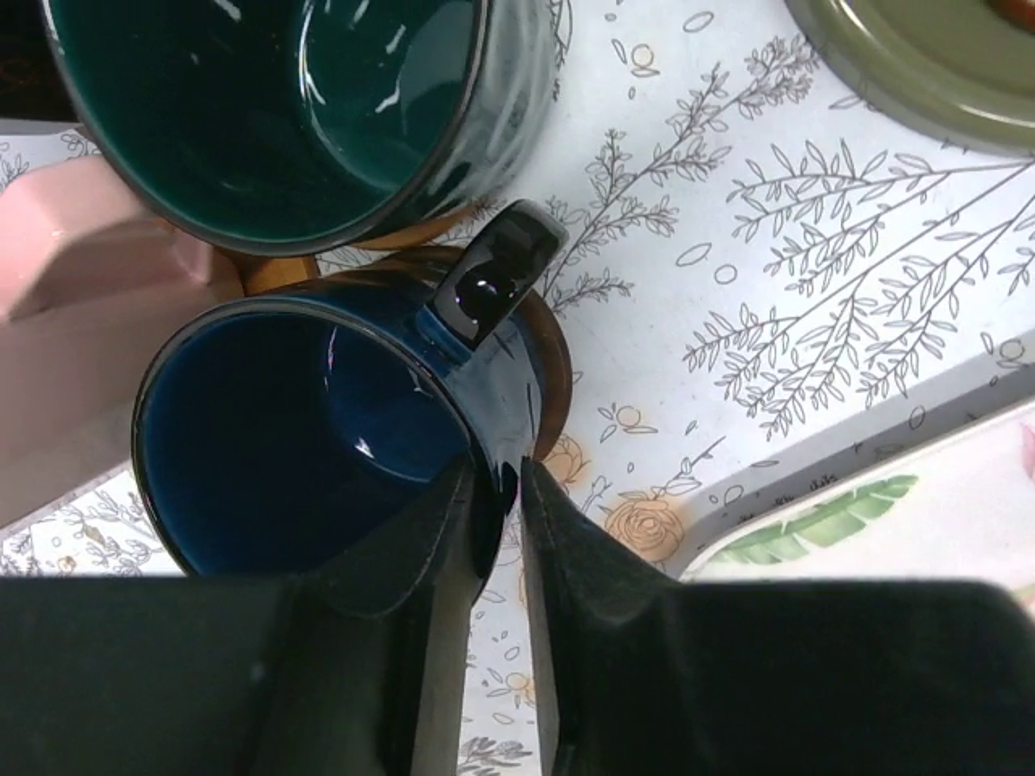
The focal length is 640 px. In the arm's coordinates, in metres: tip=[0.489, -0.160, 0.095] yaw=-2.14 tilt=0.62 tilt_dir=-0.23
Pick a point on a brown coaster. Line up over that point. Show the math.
Brown coaster: pixel (561, 361)
Going straight down, the gripper lands at: (499, 470)
Error right in the picture ≈ 0.005 m
Error up in the picture ≈ 0.011 m
Picture right, in the arm's axes = (cos(yaw), sin(yaw)) = (cos(-2.14), sin(-2.14)) = (-0.539, -0.842)
Picture up, in the arm's axes = (-sin(yaw), cos(yaw)) = (0.842, -0.539)
Move = error right * picture right + error up * picture up = 0.005 * (-0.539, -0.842) + 0.011 * (0.842, -0.539) = (0.007, -0.010) m
Goal = tip + move = (0.489, -0.160) + (0.007, -0.010) = (0.496, -0.170) m
Length of the move = sqrt(0.007^2 + (-0.010)^2) = 0.012 m
Lined up before the move (within 0.02 m)? 0.012 < 0.02, so yes
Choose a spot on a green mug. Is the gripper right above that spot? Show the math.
Green mug: pixel (277, 97)
Going straight down, the gripper lands at: (499, 470)
Error right in the picture ≈ -0.075 m
Error up in the picture ≈ 0.090 m
Picture right, in the arm's axes = (cos(yaw), sin(yaw)) = (cos(-2.14), sin(-2.14)) = (-0.539, -0.842)
Picture up, in the arm's axes = (-sin(yaw), cos(yaw)) = (0.842, -0.539)
Move = error right * picture right + error up * picture up = -0.075 * (-0.539, -0.842) + 0.090 * (0.842, -0.539) = (0.116, 0.015) m
Goal = tip + move = (0.489, -0.160) + (0.116, 0.015) = (0.605, -0.145) m
Length of the move = sqrt(0.116^2 + 0.015^2) = 0.117 m
Lined up (within 0.02 m)? 0.117 >= 0.02, so no
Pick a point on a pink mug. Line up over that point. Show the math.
Pink mug: pixel (65, 261)
Going straight down, the gripper lands at: (499, 470)
Error right in the picture ≈ -0.082 m
Error up in the picture ≈ 0.050 m
Picture right, in the arm's axes = (cos(yaw), sin(yaw)) = (cos(-2.14), sin(-2.14)) = (-0.539, -0.842)
Picture up, in the arm's axes = (-sin(yaw), cos(yaw)) = (0.842, -0.539)
Move = error right * picture right + error up * picture up = -0.082 * (-0.539, -0.842) + 0.050 * (0.842, -0.539) = (0.086, 0.042) m
Goal = tip + move = (0.489, -0.160) + (0.086, 0.042) = (0.575, -0.118) m
Length of the move = sqrt(0.086^2 + 0.042^2) = 0.096 m
Lined up before the move (within 0.02 m)? 0.096 >= 0.02, so no
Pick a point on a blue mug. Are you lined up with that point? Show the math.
Blue mug: pixel (293, 438)
Going straight down, the gripper lands at: (499, 470)
Error right in the picture ≈ -0.073 m
Error up in the picture ≈ -0.009 m (measured in the arm's xy plane; from this camera angle, the point appears above the landing spot)
Picture right, in the arm's axes = (cos(yaw), sin(yaw)) = (cos(-2.14), sin(-2.14)) = (-0.539, -0.842)
Picture up, in the arm's axes = (-sin(yaw), cos(yaw)) = (0.842, -0.539)
Move = error right * picture right + error up * picture up = -0.073 * (-0.539, -0.842) + (-0.009) * (0.842, -0.539) = (0.032, 0.066) m
Goal = tip + move = (0.489, -0.160) + (0.032, 0.066) = (0.521, -0.094) m
Length of the move = sqrt(0.032^2 + 0.066^2) = 0.073 m
Lined up (within 0.02 m)? 0.073 >= 0.02, so no
